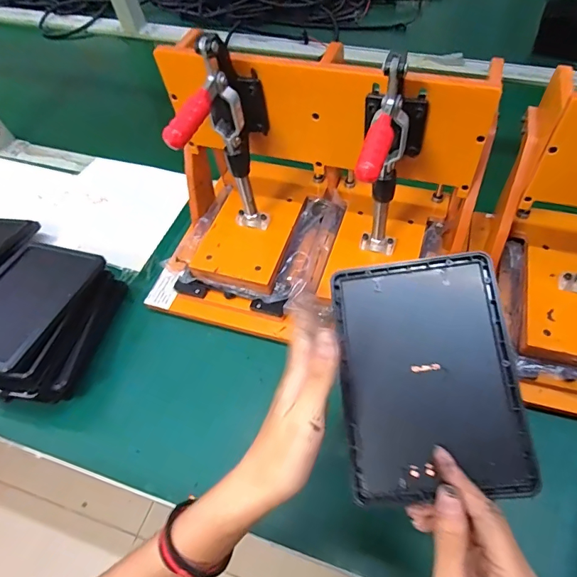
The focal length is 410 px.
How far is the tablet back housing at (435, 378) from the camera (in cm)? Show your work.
Endpoints: (400, 262), (432, 499)
Actual size ≈ 16.7 cm
Apparent size = √((432 - 400)² + (499 - 262)²) = 239 px
Distance from the camera = focal length × actual size / apparent size = 410 × 16.7 / 239 = 28.6 cm
